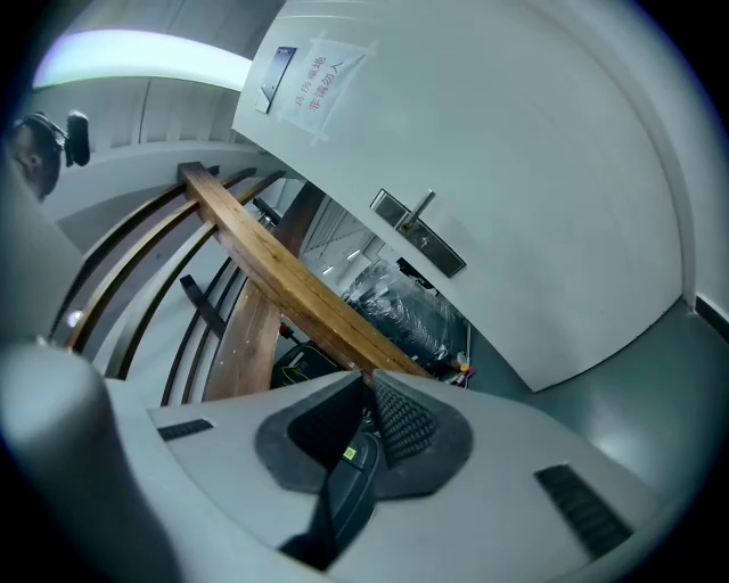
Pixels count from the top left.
- What is the distance between the camera and the surface at (271, 182) (metres)?
- about 1.213 meters
- Which is nearer in depth, the surface at (398, 212) or the surface at (269, 295)?
- the surface at (398, 212)
- How far off is the surface at (216, 341) from whoever took this picture (metres)?
- about 1.479 meters
- camera to the surface at (354, 257) distance pls
Give it in metres.
- about 4.753 meters
- Work out how far the surface at (344, 356) is from the camera's viewpoint. Give it in metres.
- about 0.666 meters
